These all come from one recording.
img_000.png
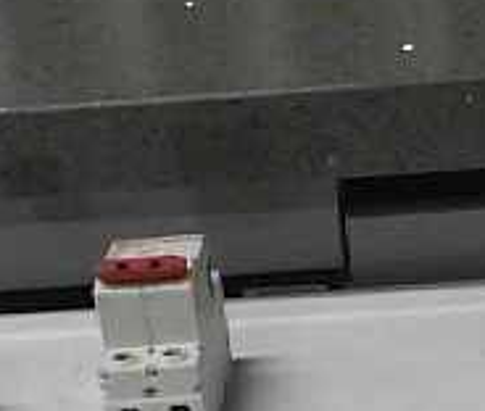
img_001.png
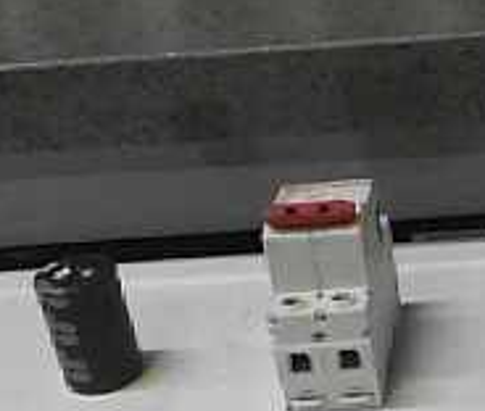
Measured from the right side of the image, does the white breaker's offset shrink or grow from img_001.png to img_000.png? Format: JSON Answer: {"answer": "grow"}
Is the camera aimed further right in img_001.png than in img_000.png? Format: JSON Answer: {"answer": "no"}
